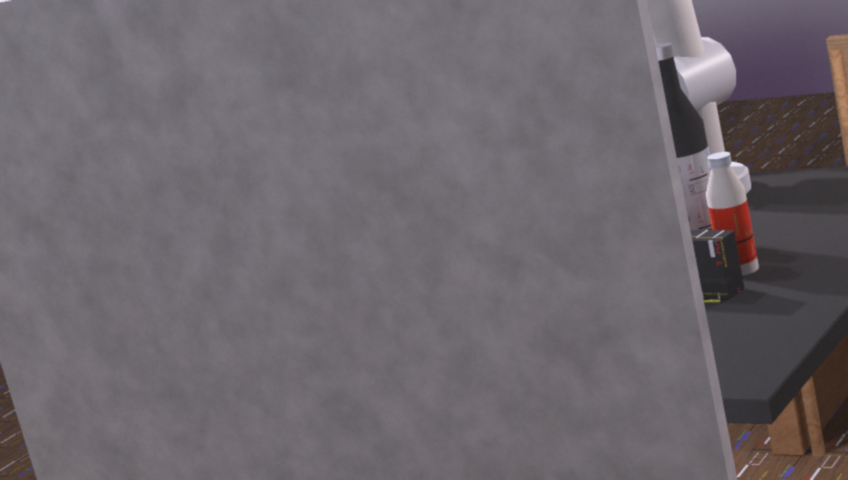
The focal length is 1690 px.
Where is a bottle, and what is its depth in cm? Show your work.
Position in the image: (731, 208)
Endpoints: (710, 217), (748, 210)
Size in pixels = √((748 - 710)² + (217 - 210)²) = 39 px
True size ≈ 5.1 cm
Depth = focal length × true size / size in pixels = 1690 × 5.1 / 39 = 221.0 cm
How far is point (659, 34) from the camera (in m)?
2.549
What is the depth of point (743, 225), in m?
2.239
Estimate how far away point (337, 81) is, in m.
1.812
